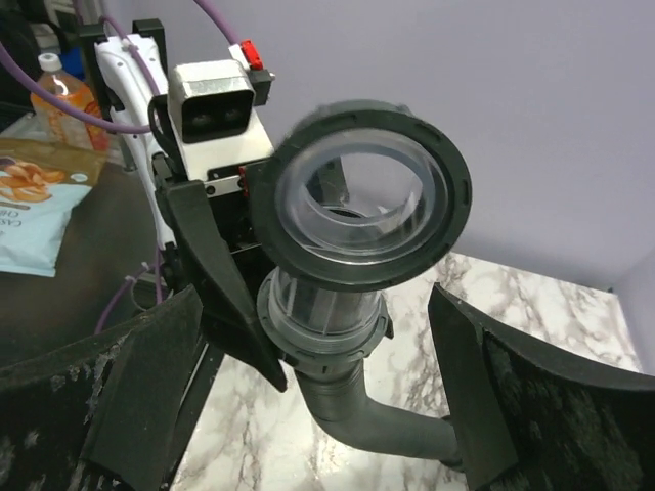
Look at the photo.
What's the depth of the spot at column 592, row 375 in this frame (cm)? A rough figure will do. Digits only.
Answer:
7
Give the depth of the spot at column 59, row 279 relative to the camera. Report lengths in cm. A rough figure will do. Digits only.
Answer:
65
Checking: how far is the spot at column 592, row 375 from the spot at column 239, row 229 (cm)? A rough figure will do. Digits only.
Answer:
22
how far away is the spot at column 267, row 149 from the camera in this shot
Report lengths in cm. A rough figure will do. Digits only.
Answer:
26
Give the depth of the spot at column 275, row 407 relative to the camera. Report lengths in cm. A rough figure will do. Digits only.
Answer:
58
Say the depth of the spot at column 87, row 457. Report lengths in cm. A rough figure will do. Digits only.
Answer:
8
How far from the spot at column 87, row 457 is the spot at column 275, row 407 (cm)? A rough figure will do. Digits only.
Answer:
53
Camera distance of the spot at column 239, row 229 (cm)? A rough figure will do. Digits only.
Answer:
26
